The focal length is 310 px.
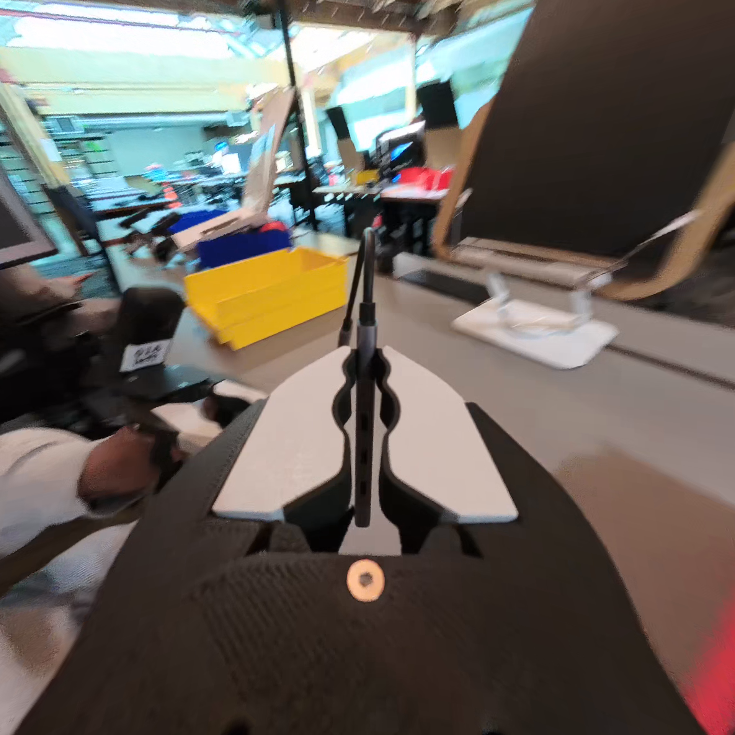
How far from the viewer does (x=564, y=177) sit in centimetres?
39.0

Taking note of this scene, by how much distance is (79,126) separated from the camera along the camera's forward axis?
4.706 meters

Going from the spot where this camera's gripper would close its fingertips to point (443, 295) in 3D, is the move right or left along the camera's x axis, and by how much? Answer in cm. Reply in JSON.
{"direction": "right", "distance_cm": 17.4}

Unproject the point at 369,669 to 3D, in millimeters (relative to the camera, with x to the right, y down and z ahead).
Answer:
(0, 41, 41)

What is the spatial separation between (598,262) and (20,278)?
129.2 centimetres

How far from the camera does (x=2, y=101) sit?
12.712ft

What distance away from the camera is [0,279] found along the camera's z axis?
31.28 inches

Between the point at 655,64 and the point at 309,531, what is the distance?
55.1 centimetres

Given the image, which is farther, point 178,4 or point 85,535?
point 178,4

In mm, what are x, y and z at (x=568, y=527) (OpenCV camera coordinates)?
(41, 33, 63)

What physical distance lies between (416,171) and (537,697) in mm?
3034

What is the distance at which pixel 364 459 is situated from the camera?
144mm

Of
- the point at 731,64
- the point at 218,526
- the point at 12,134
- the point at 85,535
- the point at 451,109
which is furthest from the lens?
the point at 12,134

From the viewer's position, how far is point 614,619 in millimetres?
50

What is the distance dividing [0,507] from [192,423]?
0.195 m

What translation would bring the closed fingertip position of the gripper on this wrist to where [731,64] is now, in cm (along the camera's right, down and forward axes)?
(34.4, -27.9, 14.6)

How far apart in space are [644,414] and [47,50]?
7376mm

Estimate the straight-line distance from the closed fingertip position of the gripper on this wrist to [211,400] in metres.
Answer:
0.229

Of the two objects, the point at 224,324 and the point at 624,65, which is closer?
the point at 624,65

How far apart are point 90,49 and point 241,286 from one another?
262.16 inches

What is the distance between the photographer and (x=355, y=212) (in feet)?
10.213

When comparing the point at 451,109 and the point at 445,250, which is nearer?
the point at 445,250

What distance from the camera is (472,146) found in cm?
48.2

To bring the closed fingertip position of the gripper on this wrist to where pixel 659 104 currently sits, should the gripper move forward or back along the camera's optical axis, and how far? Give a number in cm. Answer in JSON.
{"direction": "forward", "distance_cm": 18.2}

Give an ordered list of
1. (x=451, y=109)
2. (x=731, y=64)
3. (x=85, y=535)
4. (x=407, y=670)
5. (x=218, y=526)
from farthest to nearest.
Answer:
(x=451, y=109), (x=85, y=535), (x=731, y=64), (x=218, y=526), (x=407, y=670)

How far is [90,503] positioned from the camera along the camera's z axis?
0.285m

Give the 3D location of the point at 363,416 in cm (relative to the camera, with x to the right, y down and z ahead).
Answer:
(-0.2, 2.2, 13.7)
